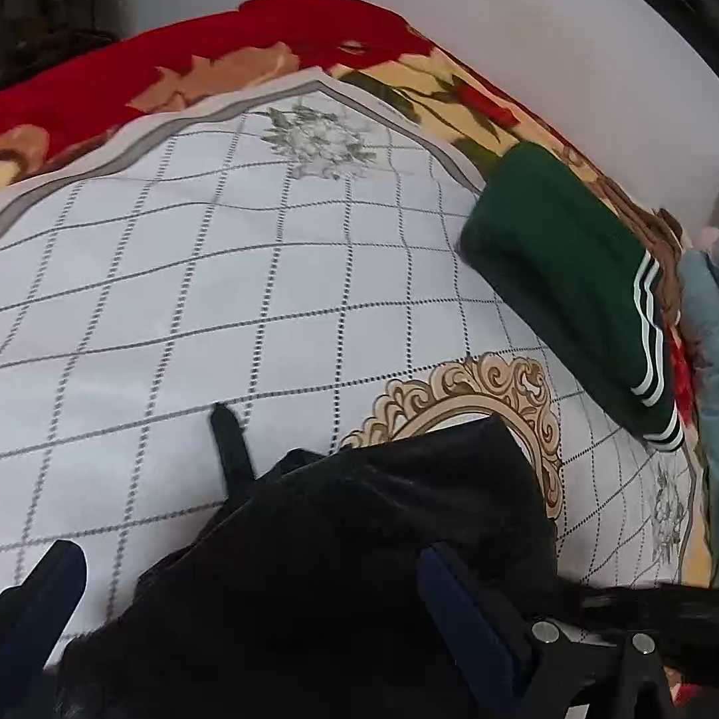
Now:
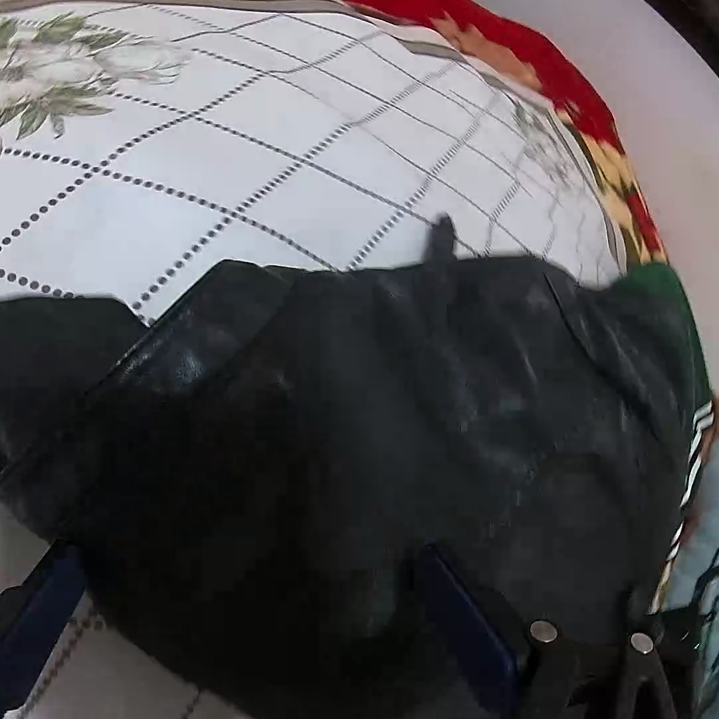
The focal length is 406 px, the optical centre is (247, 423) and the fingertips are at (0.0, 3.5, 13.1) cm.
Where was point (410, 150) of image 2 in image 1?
[139, 328]
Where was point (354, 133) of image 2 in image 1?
[79, 365]
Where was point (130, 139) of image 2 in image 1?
out of view
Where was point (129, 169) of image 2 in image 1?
out of view
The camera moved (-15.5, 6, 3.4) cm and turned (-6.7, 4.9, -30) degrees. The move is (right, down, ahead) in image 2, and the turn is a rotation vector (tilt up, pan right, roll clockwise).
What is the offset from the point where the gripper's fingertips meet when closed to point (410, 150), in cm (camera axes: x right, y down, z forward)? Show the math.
Match in image 1: (139, 328)
Lens distortion: too large to triangulate
Depth by eye ≈ 21.3 cm
Right of the camera ≈ 11.0 cm
Down from the camera ≈ -18.5 cm
From the fingertips = (right, down, depth) − fingertips = (11.0, -18.5, 21.3) − (0.0, 3.5, 13.1) = (11.0, -22.0, 8.2) cm
Is that point where the fingertips would close? no
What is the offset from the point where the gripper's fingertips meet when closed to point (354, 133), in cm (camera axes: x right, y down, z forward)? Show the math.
Match in image 1: (79, 365)
Lens distortion: too large to triangulate
Depth by eye ≈ 19.5 cm
Right of the camera ≈ 6.5 cm
Down from the camera ≈ -17.7 cm
From the fingertips = (right, down, depth) − fingertips = (6.5, -17.7, 19.5) − (0.0, 3.5, 13.1) = (6.5, -21.2, 6.4) cm
Is that point where the fingertips would close? no
